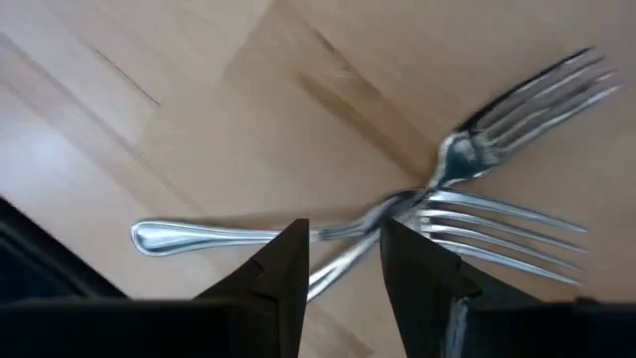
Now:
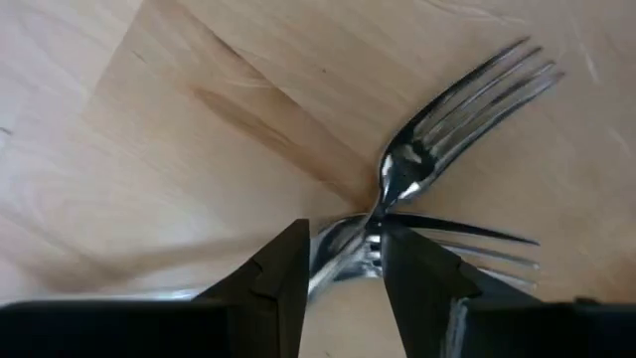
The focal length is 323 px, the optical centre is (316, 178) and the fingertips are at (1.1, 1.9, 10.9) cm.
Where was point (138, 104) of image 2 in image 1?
[252, 86]
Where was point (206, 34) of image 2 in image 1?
[311, 33]
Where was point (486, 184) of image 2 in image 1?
[548, 171]
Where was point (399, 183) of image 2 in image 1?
[457, 167]
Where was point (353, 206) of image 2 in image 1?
[414, 181]
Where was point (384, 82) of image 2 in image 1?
[457, 78]
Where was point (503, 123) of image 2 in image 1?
[567, 122]
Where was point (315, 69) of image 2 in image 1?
[400, 64]
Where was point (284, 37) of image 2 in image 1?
[375, 38]
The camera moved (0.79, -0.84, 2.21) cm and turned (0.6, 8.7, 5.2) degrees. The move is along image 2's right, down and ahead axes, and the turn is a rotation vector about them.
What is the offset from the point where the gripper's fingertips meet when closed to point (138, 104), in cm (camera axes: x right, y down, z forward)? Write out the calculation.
Match in image 1: (252, 86)
Lens distortion: small
Corrected for the turn = (252, 86) rotated by (-0.6, -8.7, -5.2) degrees = (191, 94)
Disparity in x = 191 - 138 = 53 px
Pixels from centre = 191 - 316 = -125 px
Depth = (focal length × move right - pixels from centre × move ahead) / disparity = (323 × 0.79 - (-125) × 2.21) / 53 = (255.17 - (-276.25)) / 53 = 531.42 / 53 = 10.0 cm
Right of the camera = (x - centre x) × depth / focal length = (138 - 316) × 10.0 / 323 = -5.5 cm
Down from the camera = (y - centre y) × depth / focal length = (104 - 178) × 10.0 / 323 = -2.3 cm
From the fingertips = (right, down, depth) - fingertips = (-5.5, -2.3, 10.0) - (1.1, 1.9, 10.9) = (-6.6, -4.2, -0.9) cm
Between the fingers? no
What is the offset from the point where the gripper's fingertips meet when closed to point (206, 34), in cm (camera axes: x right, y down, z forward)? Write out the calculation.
Match in image 1: (311, 33)
Lens distortion: small
Corrected for the turn = (311, 33) rotated by (-0.6, -8.7, -5.2) degrees = (248, 38)
Disparity in x = 248 - 206 = 42 px
Pixels from centre = 248 - 316 = -68 px
Depth = (focal length × move right - pixels from centre × move ahead) / disparity = (323 × 0.79 - (-68) × 2.21) / 42 = (255.17 - (-150.28)) / 42 = 405.45 / 42 = 9.7 cm
Right of the camera = (x - centre x) × depth / focal length = (206 - 316) × 9.7 / 323 = -3.3 cm
Down from the camera = (y - centre y) × depth / focal length = (34 - 178) × 9.7 / 323 = -4.3 cm
From the fingertips = (right, down, depth) - fingertips = (-3.3, -4.3, 9.7) - (1.1, 1.9, 10.9) = (-4.4, -6.2, -1.2) cm
Between the fingers? no
